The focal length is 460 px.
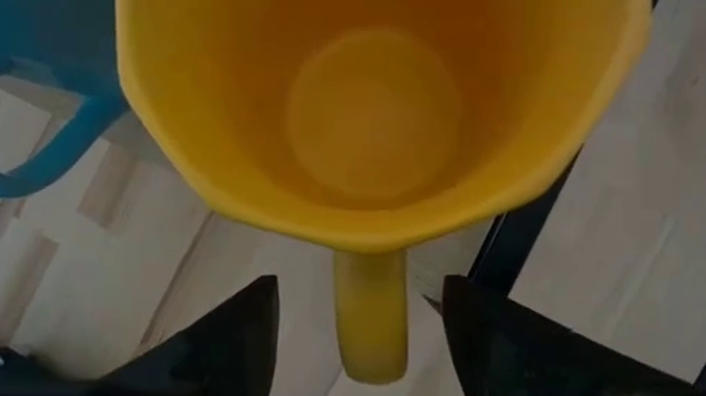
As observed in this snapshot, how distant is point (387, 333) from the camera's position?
0.091m

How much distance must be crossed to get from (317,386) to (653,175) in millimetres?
270

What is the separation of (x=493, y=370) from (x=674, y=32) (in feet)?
1.082

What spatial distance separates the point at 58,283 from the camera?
329 mm

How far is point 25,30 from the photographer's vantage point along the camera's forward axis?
0.092 meters

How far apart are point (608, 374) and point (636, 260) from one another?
0.294 metres

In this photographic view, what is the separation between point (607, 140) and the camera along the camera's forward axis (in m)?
0.315

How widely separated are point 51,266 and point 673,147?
17.78 inches

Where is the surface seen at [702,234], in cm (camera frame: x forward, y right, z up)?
(31.0, 23.0, -2.4)

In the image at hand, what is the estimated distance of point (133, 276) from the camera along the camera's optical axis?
326 millimetres

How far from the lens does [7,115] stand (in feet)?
1.108

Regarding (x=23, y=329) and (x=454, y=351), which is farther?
(x=23, y=329)

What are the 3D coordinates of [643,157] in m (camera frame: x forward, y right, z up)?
(0.313, 0.193, 0.027)

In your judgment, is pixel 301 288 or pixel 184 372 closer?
pixel 184 372

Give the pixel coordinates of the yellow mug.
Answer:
[380,90]

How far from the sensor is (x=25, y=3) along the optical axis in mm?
86

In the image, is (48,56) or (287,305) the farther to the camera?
(287,305)

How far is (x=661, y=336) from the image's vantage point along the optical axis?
30.9 centimetres
